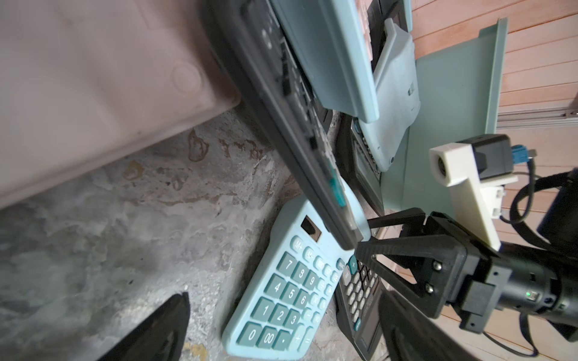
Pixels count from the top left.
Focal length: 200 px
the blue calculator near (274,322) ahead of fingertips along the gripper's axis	2.7 centimeters
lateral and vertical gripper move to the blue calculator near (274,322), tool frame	0.7 centimeters left and 6.3 centimeters down
